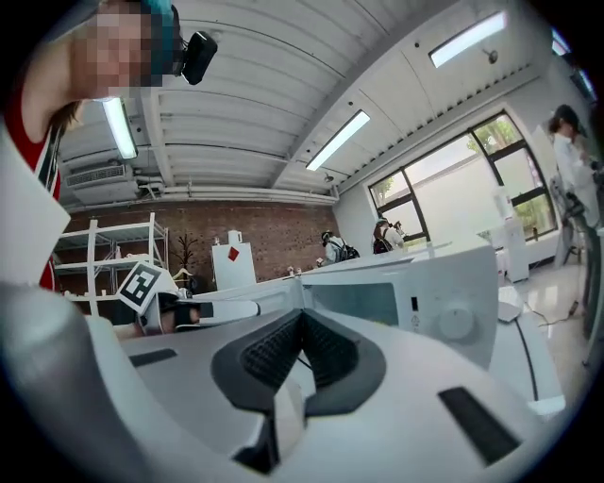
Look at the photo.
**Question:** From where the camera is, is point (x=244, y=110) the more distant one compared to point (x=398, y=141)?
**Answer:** no

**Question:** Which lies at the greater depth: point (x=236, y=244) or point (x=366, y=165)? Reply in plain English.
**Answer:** That would be point (x=366, y=165).

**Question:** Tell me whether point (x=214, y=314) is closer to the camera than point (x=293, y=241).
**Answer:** yes

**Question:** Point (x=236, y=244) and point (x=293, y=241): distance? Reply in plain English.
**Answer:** 4.1 feet or so.

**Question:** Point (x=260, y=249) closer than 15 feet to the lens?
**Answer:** yes

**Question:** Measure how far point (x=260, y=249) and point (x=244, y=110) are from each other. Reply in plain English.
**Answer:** 6.4 feet or so.

